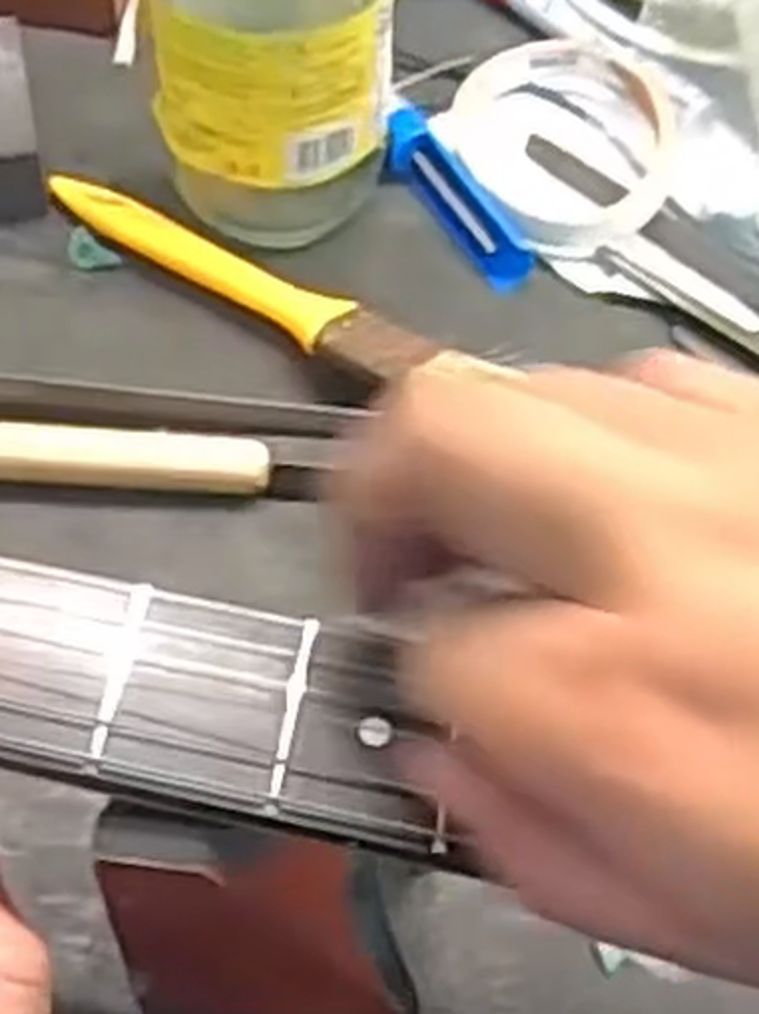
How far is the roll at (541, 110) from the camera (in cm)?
49.6
